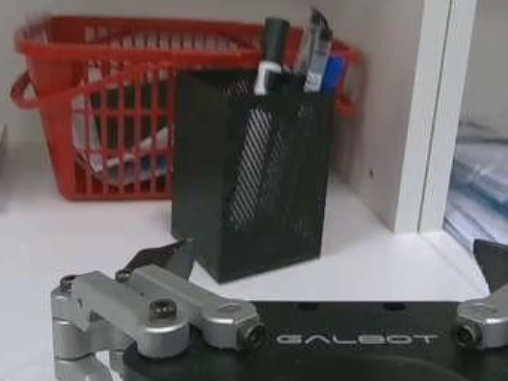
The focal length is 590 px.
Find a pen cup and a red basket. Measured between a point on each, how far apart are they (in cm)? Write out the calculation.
Pen cup: pixel (250, 168), depth: about 31.9 cm
Red basket: pixel (100, 73), depth: about 37.9 cm
Gap in the image plane: about 11.7 cm
Depth gap = 37.9 - 31.9 = 6.0 cm
Straight-line distance = sqrt(gap in the image plane^2 + depth gap^2) = sqrt(11.7^2 + 6.0^2) = 13.1 cm
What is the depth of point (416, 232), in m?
0.413
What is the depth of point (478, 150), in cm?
44.1
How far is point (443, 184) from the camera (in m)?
0.409
